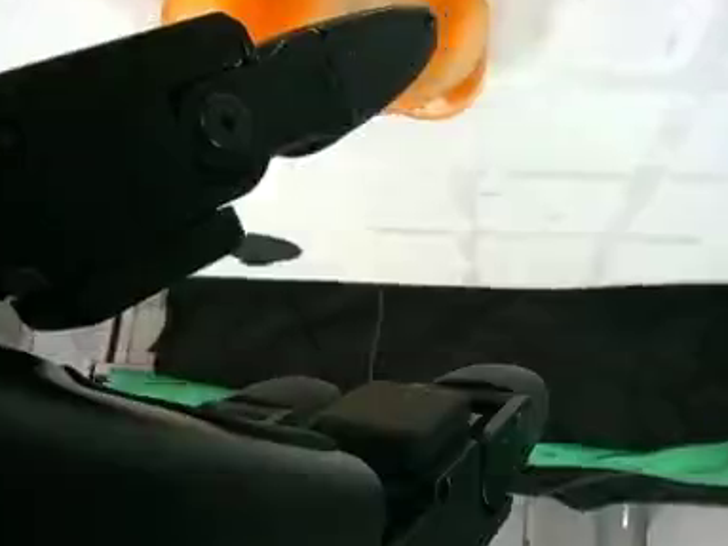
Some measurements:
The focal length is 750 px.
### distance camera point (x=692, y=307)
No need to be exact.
80 centimeters.

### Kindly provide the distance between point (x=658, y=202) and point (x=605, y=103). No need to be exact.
11 centimeters.

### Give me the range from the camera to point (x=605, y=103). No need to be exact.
29 centimeters.

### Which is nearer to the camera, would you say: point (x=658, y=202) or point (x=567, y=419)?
Point (x=658, y=202).

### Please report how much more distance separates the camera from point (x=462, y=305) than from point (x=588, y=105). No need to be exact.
55 centimeters.

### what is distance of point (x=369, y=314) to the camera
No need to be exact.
85 centimeters.

